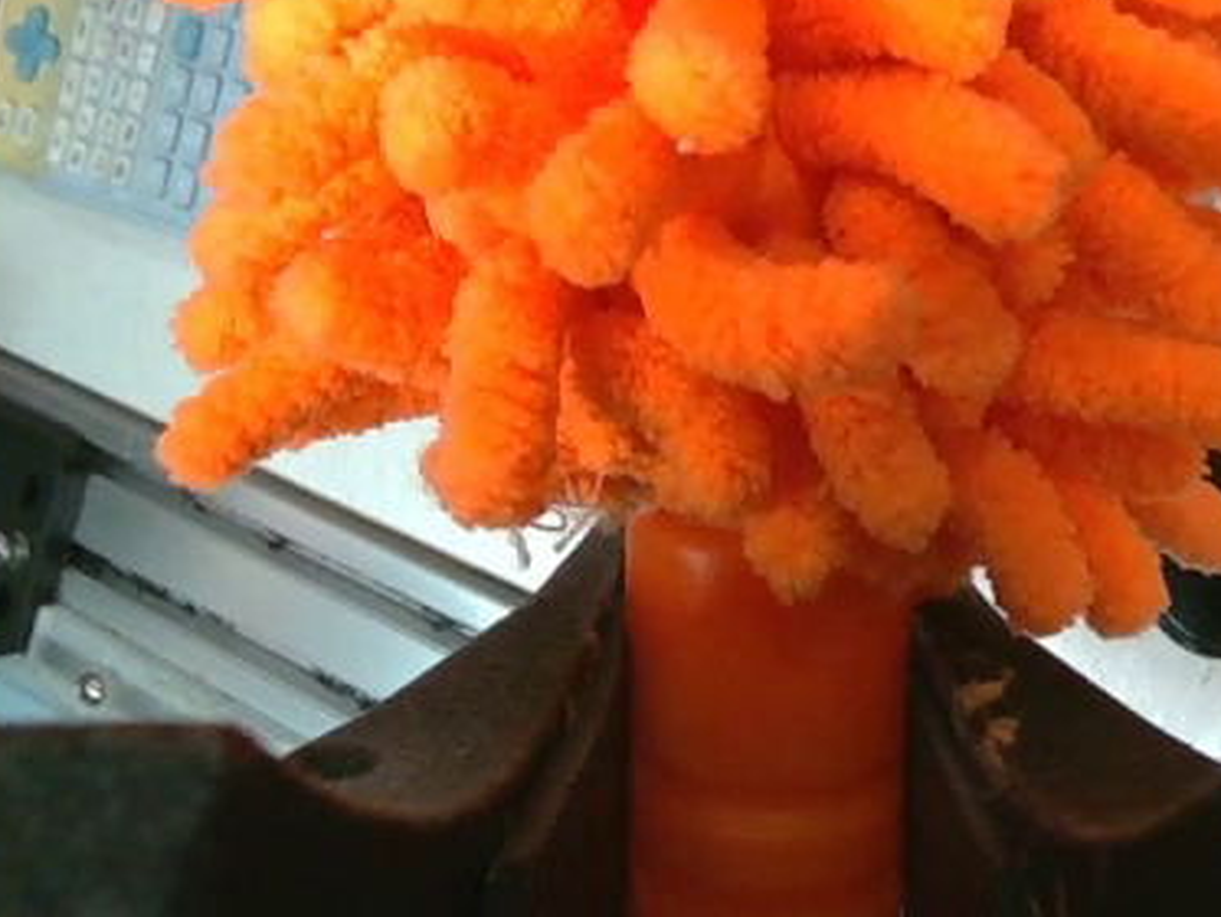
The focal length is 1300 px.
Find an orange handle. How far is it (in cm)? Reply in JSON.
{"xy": [767, 705], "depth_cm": 10.2}
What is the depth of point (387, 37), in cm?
8.9
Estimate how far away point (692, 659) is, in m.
0.103
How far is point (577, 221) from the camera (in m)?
0.080
